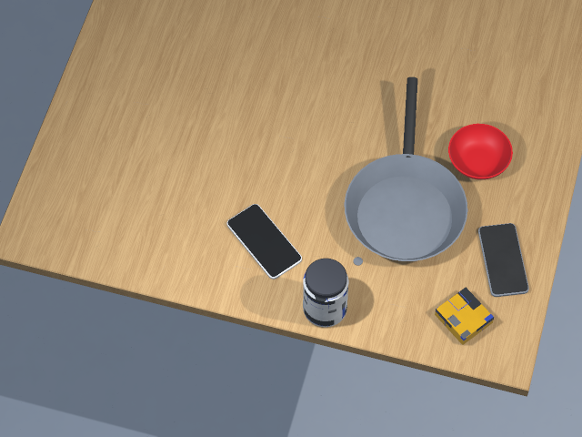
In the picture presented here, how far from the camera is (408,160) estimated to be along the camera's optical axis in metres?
3.295

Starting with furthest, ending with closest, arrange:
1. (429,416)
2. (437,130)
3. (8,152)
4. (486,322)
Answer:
(8,152) → (429,416) → (437,130) → (486,322)

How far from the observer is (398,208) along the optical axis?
327.8 centimetres

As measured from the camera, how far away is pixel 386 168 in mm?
3298

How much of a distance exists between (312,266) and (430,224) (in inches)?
12.28

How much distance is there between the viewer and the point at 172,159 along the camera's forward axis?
10.952ft

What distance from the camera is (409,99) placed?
332.8cm

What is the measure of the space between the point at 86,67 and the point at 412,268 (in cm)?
80.7

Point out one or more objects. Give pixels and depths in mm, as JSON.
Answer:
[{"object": "box", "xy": [464, 316], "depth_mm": 3137}, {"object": "jar", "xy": [325, 292], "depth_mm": 3041}]

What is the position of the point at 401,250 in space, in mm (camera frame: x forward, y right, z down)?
(3231, 215, 63)

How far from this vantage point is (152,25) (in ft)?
11.481

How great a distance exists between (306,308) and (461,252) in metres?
0.337

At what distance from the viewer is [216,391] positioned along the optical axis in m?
4.113

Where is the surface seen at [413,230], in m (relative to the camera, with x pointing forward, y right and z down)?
(3.253, 0.239, 0.024)

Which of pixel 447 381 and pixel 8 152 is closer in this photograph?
pixel 447 381

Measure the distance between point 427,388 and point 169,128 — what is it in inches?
44.11

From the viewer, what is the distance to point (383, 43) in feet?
11.401

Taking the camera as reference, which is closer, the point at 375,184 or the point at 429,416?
the point at 375,184
